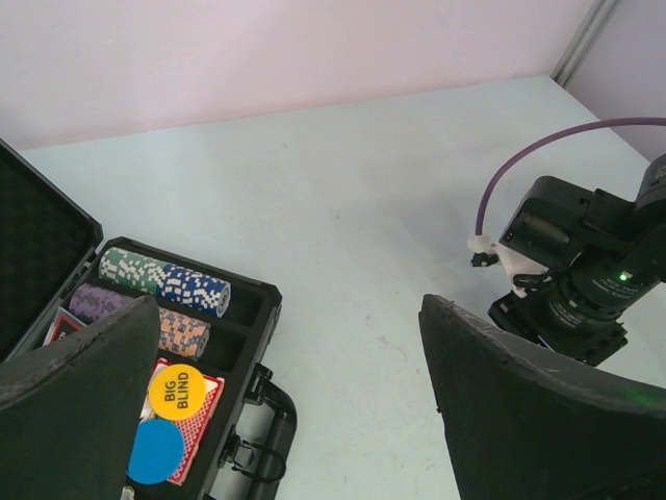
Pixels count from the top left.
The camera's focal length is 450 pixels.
Relative to the gripper, how far over to the left or right is the blue disc? Answer: Left by 0.111 metres.
From the tips of the fingers, how far forward along the approach axis is the blue disc? Answer: Around 0.027 metres.
